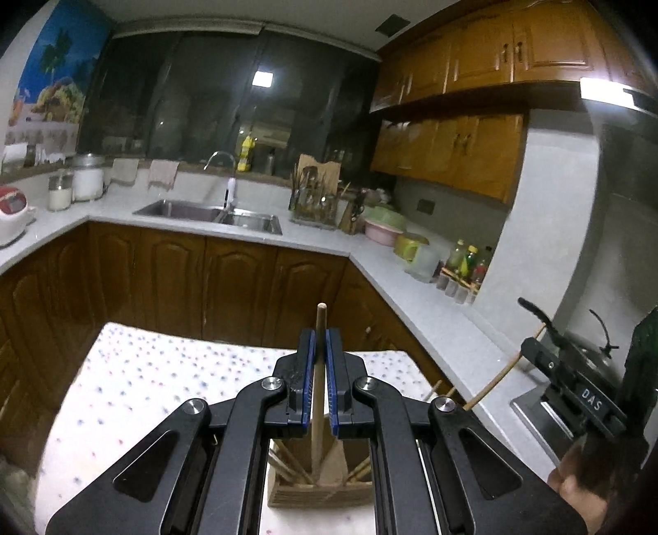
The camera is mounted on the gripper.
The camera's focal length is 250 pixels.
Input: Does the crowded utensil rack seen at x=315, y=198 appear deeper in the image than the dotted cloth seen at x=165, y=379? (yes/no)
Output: Yes
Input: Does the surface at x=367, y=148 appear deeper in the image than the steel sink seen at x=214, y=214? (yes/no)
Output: Yes
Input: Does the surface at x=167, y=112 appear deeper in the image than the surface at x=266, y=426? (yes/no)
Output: Yes
